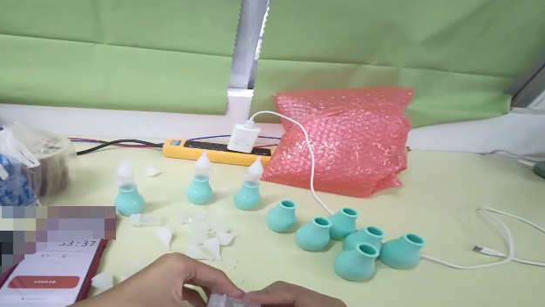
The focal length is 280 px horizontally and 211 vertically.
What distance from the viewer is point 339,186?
47.3 centimetres

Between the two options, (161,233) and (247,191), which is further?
(247,191)

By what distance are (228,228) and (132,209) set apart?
5.02 inches

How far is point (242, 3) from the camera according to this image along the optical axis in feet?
1.71

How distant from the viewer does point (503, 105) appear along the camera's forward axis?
0.81 m

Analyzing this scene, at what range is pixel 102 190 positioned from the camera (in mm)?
366

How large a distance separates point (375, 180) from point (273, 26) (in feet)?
1.26

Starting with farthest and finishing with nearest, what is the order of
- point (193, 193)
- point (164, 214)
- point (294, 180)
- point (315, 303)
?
point (294, 180) → point (193, 193) → point (164, 214) → point (315, 303)

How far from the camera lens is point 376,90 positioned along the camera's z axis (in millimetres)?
570

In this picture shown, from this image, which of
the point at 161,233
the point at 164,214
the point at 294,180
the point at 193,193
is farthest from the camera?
the point at 294,180

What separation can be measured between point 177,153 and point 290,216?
0.868 ft

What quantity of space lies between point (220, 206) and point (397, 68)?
456 millimetres

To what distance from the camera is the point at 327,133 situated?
1.594ft

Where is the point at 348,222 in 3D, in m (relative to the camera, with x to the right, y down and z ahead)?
(0.090, 0.112, 0.360)

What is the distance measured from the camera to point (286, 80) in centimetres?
56.8

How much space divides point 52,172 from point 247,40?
47.6 cm

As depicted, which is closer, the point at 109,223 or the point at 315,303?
the point at 315,303

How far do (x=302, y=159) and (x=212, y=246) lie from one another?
0.807ft

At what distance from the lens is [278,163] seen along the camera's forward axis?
1.588ft

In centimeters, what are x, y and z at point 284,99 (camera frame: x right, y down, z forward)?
(1.9, -13.2, 55.7)

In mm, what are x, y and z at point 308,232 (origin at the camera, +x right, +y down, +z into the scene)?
(41, 124, 337)

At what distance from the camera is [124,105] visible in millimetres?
494
